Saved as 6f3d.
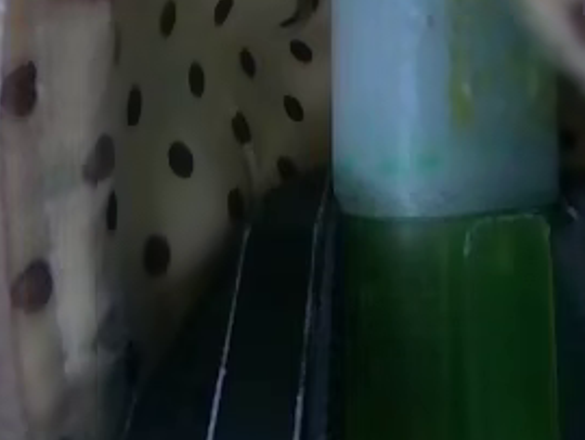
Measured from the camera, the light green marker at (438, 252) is 0.083 m away.
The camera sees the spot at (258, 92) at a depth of 0.094 m.
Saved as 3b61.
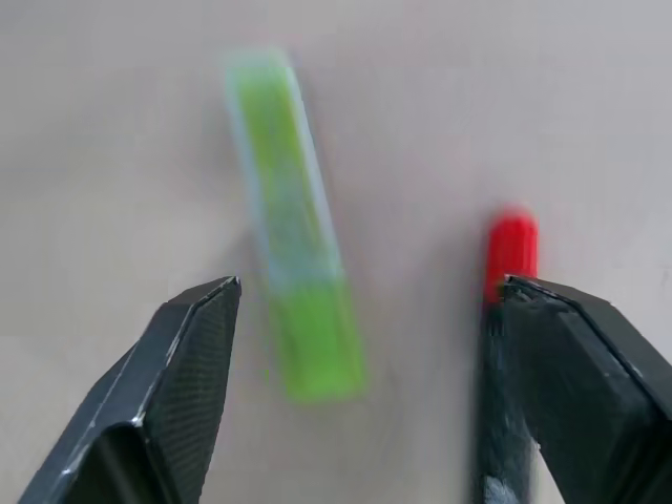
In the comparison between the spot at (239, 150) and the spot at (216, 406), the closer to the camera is the spot at (216, 406).
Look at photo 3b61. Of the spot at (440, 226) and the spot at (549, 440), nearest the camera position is the spot at (549, 440).
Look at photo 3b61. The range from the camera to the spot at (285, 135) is 0.139 m.
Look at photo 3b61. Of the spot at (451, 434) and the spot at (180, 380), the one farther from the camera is the spot at (451, 434).
